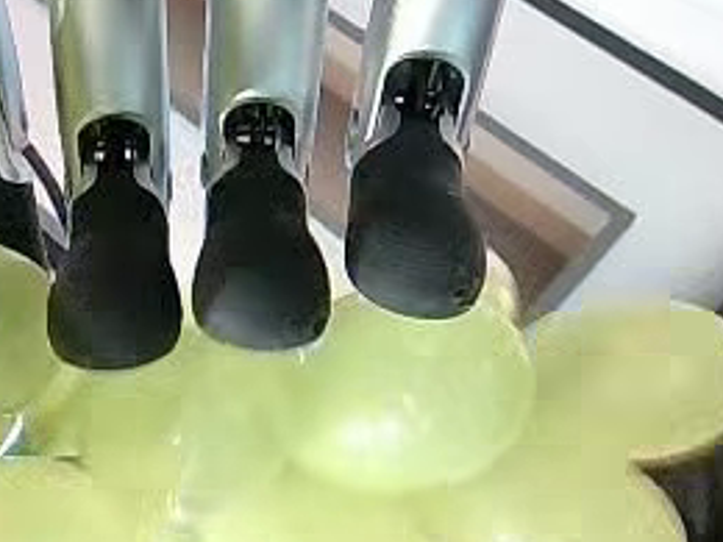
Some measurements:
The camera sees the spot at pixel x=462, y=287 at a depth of 105 millimeters.
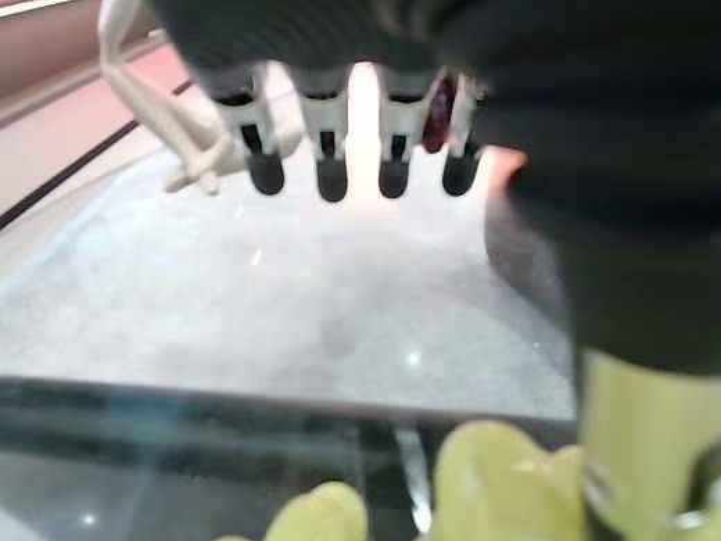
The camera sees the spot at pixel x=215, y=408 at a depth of 190 millimeters.
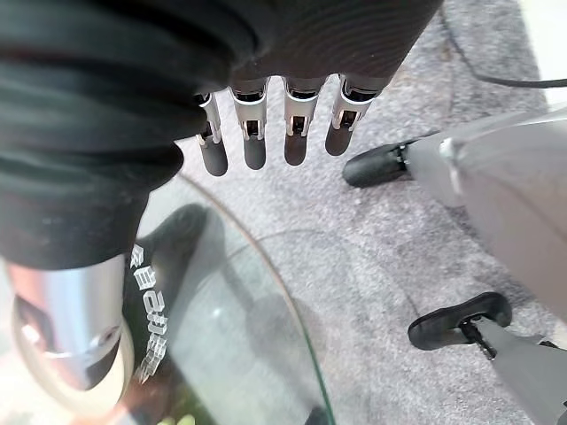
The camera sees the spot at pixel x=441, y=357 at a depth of 624 millimeters.
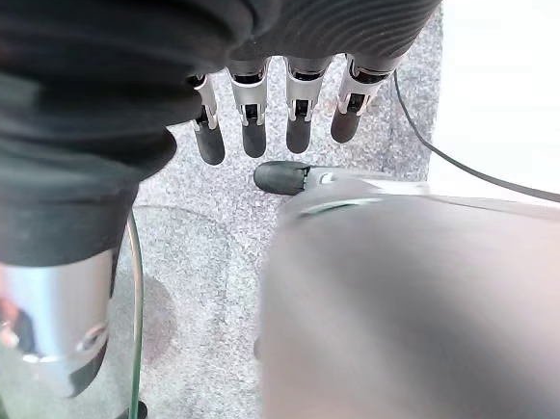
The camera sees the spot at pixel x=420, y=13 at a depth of 73 millimeters.
